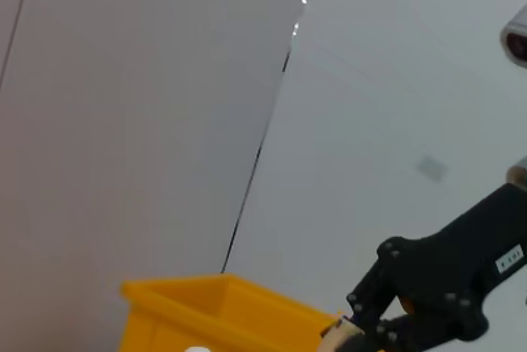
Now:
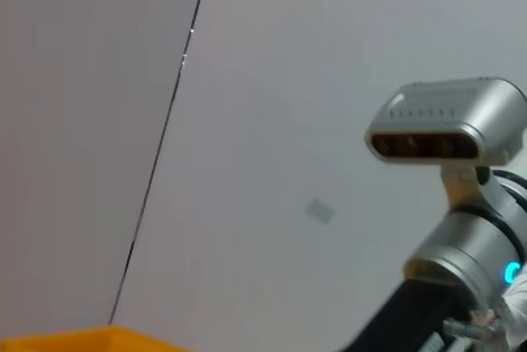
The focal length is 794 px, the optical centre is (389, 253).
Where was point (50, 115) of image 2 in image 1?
[172, 61]
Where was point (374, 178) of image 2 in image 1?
[491, 136]
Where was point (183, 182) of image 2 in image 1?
[296, 137]
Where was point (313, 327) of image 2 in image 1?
hidden
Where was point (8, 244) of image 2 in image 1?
[129, 189]
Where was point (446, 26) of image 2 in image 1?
out of view
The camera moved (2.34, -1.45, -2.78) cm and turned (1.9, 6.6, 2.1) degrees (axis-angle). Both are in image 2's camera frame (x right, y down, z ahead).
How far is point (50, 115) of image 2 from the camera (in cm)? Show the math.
Same point in image 1: (172, 61)
Lens distortion: small
With the camera's turn undone = (172, 61) rotated by (-1.9, -6.6, -2.1) degrees = (65, 92)
Disparity in y = 92 - 115 = -23 px
Pixels from centre = 92 - 253 = -161 px
Depth = (focal length * move down - pixels from centre * move ahead) / disparity = (794 * (-1.45) - (-161) * (-2.78)) / (-23) = (-1151.3 - 447.58) / (-23) = -1598.88 / (-23) = 69.5 cm
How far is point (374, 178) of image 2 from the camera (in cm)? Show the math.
Same point in image 1: (491, 136)
Lens distortion: small
With the camera's turn undone = (491, 136) rotated by (-1.9, -6.6, -2.1) degrees = (395, 162)
Disparity in x = 395 - 374 = 21 px
Pixels from centre = 395 - 389 = 6 px
Depth = (focal length * move right - pixels from centre * move ahead) / disparity = (794 * 2.34 - 6 * (-2.78)) / 21 = (1857.96 - (-16.68)) / 21 = 1874.64 / 21 = 89.3 cm
